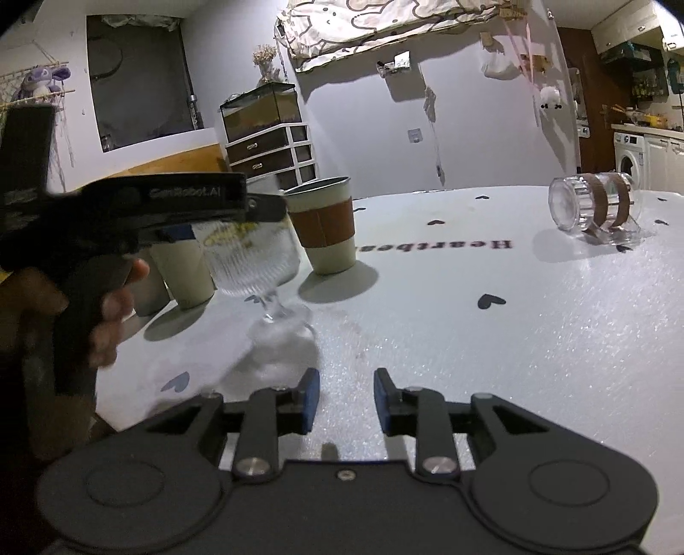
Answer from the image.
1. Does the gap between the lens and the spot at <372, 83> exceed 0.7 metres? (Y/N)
Y
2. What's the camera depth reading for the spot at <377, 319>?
0.263 metres
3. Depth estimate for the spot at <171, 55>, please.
1.151 metres
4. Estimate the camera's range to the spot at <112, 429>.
0.189 metres
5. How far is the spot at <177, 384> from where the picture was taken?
0.233 metres
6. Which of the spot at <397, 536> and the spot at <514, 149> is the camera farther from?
the spot at <514, 149>
